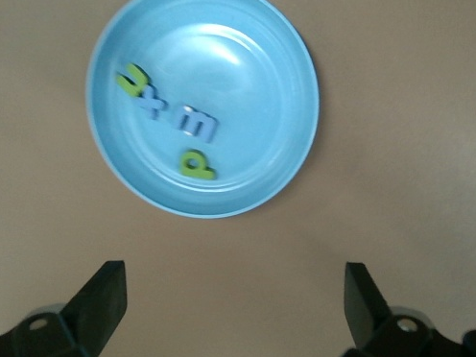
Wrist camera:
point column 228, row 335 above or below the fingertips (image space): below
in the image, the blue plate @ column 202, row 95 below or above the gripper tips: above
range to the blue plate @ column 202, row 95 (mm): 332
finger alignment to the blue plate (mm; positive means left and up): [+39, +89]
